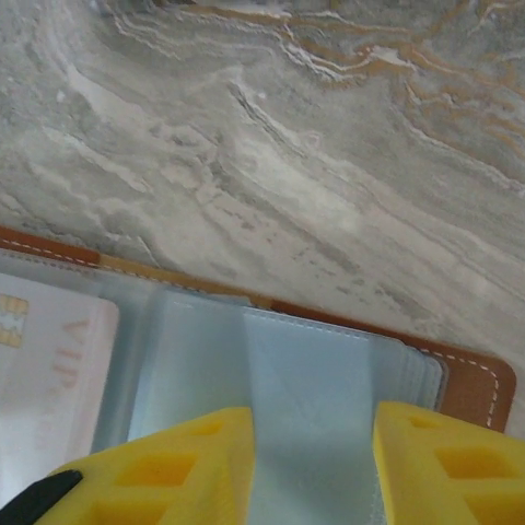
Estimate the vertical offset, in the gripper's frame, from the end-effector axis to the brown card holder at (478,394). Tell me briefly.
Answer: Estimate: 0.002 meters up.
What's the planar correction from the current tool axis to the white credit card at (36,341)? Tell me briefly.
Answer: Roughly 0.063 meters to the left and 0.015 meters up.
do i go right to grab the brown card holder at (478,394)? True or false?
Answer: True.
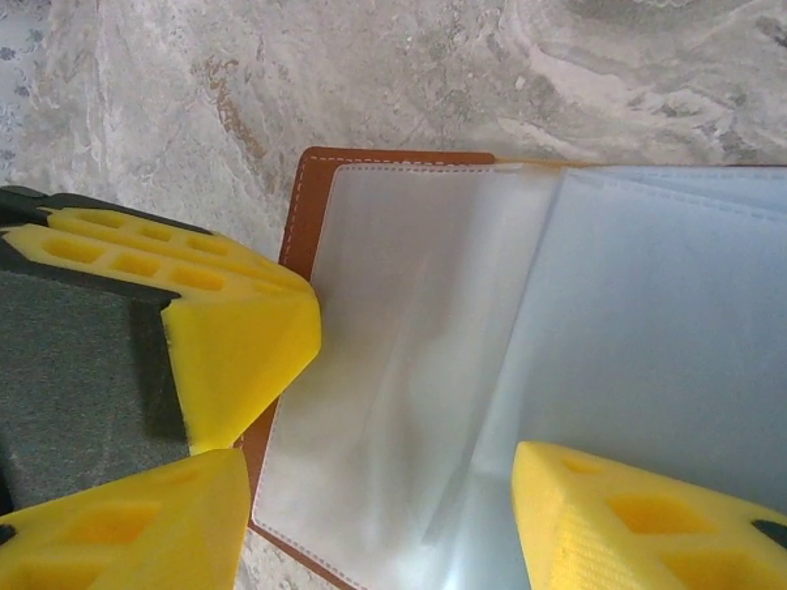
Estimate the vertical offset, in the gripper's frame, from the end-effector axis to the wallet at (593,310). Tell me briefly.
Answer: Estimate: 0.025 meters up.
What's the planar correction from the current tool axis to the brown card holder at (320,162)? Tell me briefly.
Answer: Roughly 0.017 meters to the left and 0.038 meters up.
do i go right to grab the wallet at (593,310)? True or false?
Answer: True.
